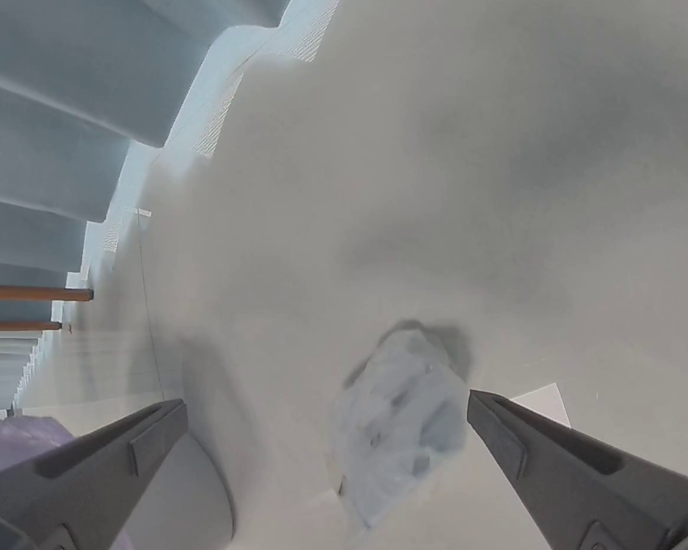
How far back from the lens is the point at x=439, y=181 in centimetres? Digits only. 18.6
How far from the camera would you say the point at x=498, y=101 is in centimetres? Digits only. 16.8
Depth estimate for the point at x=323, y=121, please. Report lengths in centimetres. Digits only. 23.8
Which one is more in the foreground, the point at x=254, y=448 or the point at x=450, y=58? point at x=450, y=58
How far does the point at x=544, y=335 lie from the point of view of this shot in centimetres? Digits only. 14.9
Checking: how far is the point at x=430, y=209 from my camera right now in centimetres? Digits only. 18.8
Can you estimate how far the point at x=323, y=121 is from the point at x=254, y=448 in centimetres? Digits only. 30.2
